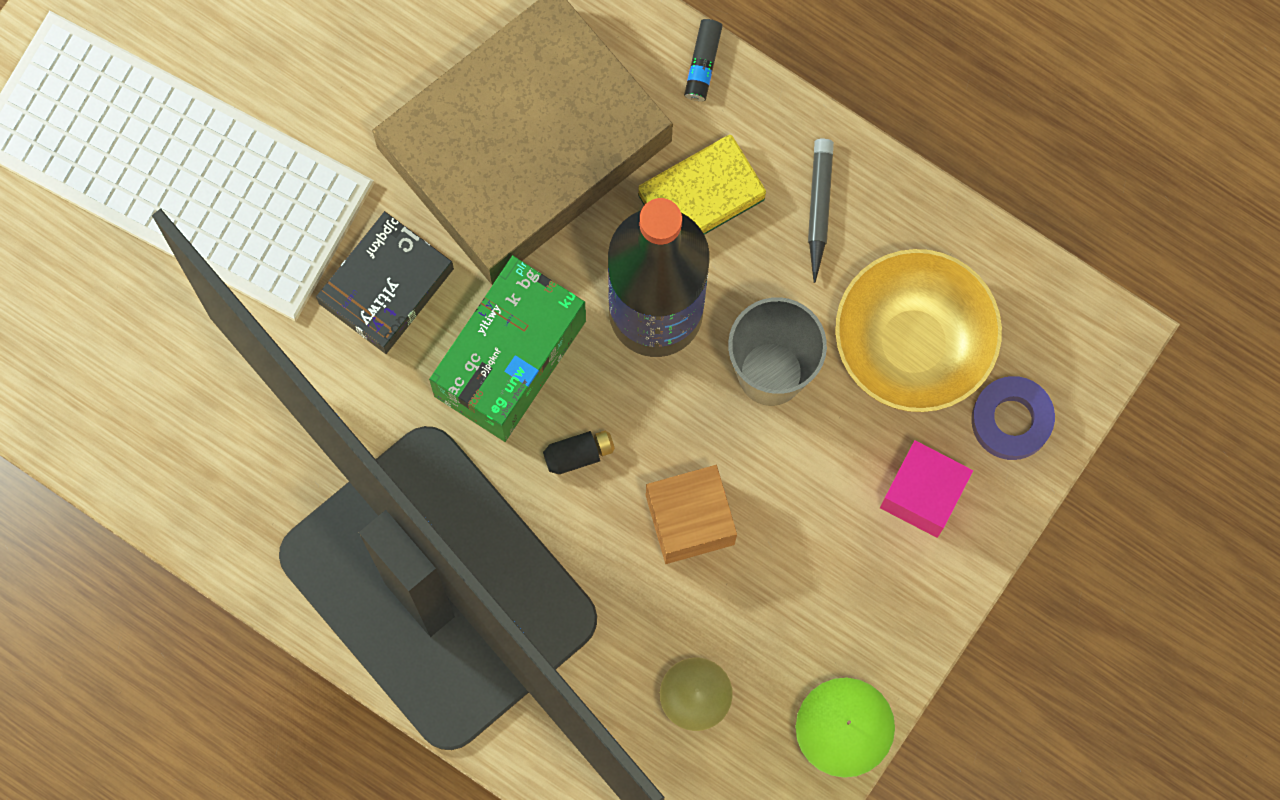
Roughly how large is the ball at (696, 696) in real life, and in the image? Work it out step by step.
Real span ≈ 5.5 cm
Opposite edges: (696, 658), (696, 730)
Span in the image = 730 - 658 = 72 px
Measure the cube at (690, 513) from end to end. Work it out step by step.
Real span ≈ 6.3 cm
Opposite edges: (680, 475), (702, 553)
Span in the image = sqrt((702 - 680)^2 + (553 - 475)^2) = 81 px
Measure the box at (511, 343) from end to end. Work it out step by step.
Real span ≈ 12.6 cm
Opposite edges: (464, 415), (553, 281)
Span in the image = sqrt((553 - 464)^2 + (415 - 281)^2) = 161 px
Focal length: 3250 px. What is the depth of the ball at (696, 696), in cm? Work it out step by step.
Depth = focal length * real span / span in the image = 3250 * 5.5 / 72 = 248.3 cm
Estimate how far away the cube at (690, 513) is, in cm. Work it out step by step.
Depth = focal length * real span / span in the image = 3250 * 6.3 / 81 = 252.8 cm
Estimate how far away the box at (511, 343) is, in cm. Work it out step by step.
Depth = focal length * real span / span in the image = 3250 * 12.6 / 161 = 254.3 cm
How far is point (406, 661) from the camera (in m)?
2.544
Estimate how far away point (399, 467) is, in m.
2.574
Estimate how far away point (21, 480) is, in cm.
339.8
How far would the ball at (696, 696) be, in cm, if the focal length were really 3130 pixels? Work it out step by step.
Depth = focal length * real span / span in the image = 3130 * 5.5 / 72 = 239.1 cm
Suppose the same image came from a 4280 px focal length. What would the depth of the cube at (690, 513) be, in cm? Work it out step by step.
Depth = focal length * real span / span in the image = 4280 * 6.3 / 81 = 332.9 cm
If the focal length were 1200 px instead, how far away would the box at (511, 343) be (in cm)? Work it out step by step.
Depth = focal length * real span / span in the image = 1200 * 12.6 / 161 = 93.9 cm
